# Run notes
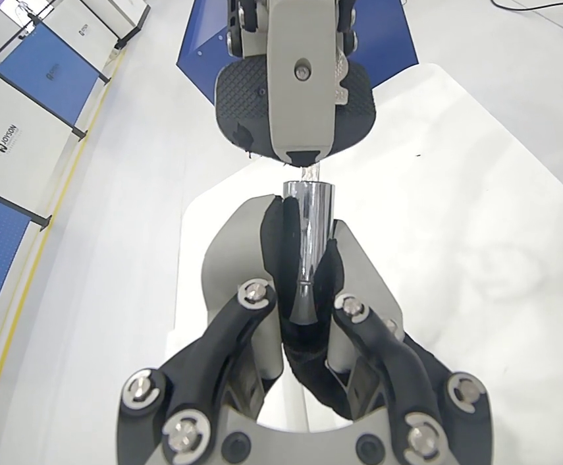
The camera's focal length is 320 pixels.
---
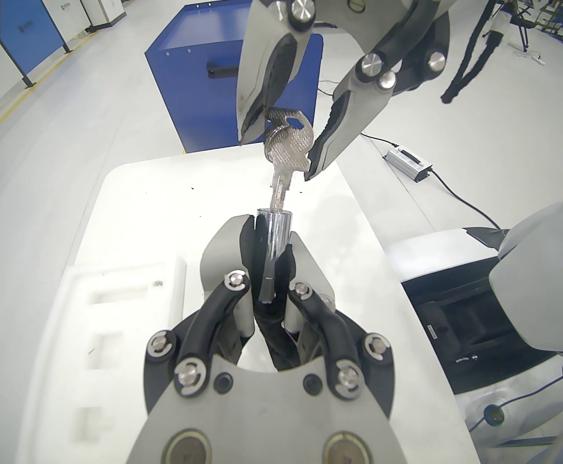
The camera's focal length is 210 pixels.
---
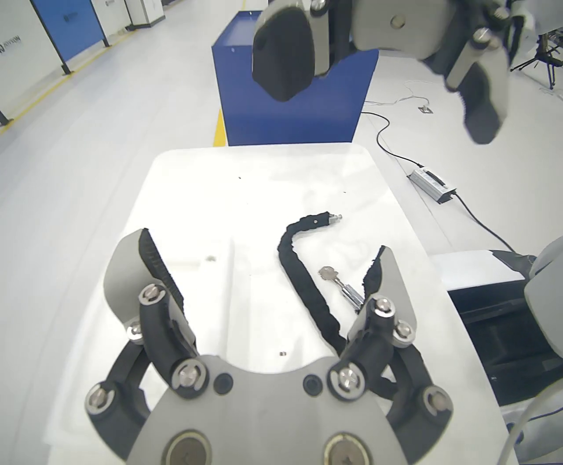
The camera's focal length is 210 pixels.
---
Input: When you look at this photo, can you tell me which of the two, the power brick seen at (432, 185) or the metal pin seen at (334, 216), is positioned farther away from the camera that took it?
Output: power brick
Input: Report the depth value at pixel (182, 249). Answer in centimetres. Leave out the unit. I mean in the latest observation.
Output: 36.6
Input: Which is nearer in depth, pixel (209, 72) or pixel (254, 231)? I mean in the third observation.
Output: pixel (254, 231)
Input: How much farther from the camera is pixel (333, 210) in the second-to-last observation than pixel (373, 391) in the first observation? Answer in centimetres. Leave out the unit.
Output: 37.0
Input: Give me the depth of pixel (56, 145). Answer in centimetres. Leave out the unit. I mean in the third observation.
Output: 171.9
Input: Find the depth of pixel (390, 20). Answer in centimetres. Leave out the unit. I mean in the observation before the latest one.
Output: 8.0
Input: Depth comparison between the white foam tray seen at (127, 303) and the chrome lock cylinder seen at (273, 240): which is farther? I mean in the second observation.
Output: white foam tray
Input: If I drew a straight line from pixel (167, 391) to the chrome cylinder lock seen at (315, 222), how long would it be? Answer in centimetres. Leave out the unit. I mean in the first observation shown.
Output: 6.3
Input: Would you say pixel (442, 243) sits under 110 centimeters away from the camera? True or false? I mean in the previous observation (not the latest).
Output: true
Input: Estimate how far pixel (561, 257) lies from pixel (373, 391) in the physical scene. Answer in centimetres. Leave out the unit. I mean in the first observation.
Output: 34.2
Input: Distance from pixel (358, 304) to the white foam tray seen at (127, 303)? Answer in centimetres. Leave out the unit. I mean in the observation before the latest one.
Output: 36.9
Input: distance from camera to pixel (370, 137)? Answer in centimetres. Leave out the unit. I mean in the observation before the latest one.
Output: 156.9
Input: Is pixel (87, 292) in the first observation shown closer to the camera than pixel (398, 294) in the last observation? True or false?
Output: false
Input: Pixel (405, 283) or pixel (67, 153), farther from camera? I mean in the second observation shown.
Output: pixel (67, 153)
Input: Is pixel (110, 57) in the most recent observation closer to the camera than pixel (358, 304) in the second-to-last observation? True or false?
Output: false
